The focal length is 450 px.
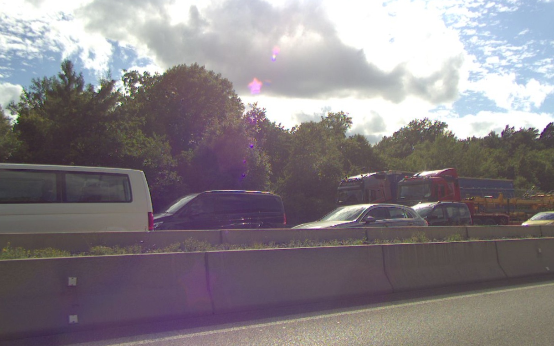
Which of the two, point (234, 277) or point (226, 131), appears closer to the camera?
point (234, 277)

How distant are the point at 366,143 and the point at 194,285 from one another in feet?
209

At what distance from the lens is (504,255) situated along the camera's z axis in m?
10.4

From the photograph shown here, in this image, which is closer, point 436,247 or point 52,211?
point 52,211

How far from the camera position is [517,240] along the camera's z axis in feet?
35.6

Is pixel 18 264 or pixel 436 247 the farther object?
pixel 436 247

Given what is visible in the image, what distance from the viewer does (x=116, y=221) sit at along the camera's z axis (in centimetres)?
791

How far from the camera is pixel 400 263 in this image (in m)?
8.40

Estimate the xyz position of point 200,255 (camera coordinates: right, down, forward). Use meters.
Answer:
(-1.06, 1.10, 6.11)

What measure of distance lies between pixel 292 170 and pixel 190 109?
56.0ft

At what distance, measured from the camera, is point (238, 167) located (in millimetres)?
39046

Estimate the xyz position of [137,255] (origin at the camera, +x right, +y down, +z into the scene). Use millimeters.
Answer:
(-1793, 1017, 5574)

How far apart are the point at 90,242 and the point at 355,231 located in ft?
17.8

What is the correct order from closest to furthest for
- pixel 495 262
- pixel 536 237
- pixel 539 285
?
pixel 539 285 → pixel 495 262 → pixel 536 237

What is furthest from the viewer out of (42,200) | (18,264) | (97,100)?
(97,100)

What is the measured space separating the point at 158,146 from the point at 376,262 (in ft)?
101

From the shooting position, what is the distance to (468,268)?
9.43 meters

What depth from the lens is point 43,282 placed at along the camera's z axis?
4.83m

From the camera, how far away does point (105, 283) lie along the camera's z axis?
522 cm

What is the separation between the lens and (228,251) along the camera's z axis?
6356mm

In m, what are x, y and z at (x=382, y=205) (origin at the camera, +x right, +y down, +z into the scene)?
(6.46, 1.95, 28.58)

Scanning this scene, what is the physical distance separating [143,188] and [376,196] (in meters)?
21.5

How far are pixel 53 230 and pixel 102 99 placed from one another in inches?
1257
